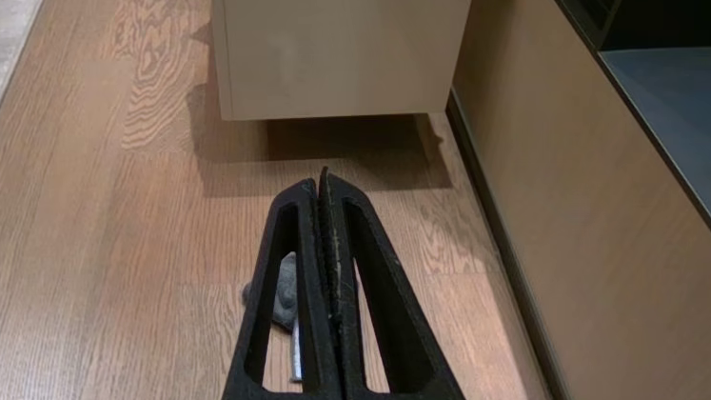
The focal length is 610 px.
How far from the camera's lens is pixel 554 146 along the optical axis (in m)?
0.842

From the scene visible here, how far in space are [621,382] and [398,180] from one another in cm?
53.5

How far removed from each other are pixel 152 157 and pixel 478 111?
0.592 metres

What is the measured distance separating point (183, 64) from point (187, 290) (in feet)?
2.021

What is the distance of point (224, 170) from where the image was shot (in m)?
1.104

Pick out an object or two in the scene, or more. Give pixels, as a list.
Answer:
- cloth (281,296)

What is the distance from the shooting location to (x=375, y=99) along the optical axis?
1050 mm

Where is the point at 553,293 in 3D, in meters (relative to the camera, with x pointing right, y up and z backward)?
(0.256, -0.125, -0.857)

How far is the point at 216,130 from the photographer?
118.0 centimetres

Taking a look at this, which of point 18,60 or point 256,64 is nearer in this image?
point 256,64

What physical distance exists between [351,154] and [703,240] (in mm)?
684

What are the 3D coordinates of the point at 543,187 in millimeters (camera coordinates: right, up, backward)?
(246, 18, -876)

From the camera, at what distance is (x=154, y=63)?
1.320 metres

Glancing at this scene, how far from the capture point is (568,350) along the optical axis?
823 mm

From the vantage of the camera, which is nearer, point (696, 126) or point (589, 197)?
point (696, 126)

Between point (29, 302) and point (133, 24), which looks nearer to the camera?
point (29, 302)

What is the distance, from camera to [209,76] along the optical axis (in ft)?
4.270

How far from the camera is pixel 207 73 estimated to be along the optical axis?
131.1cm
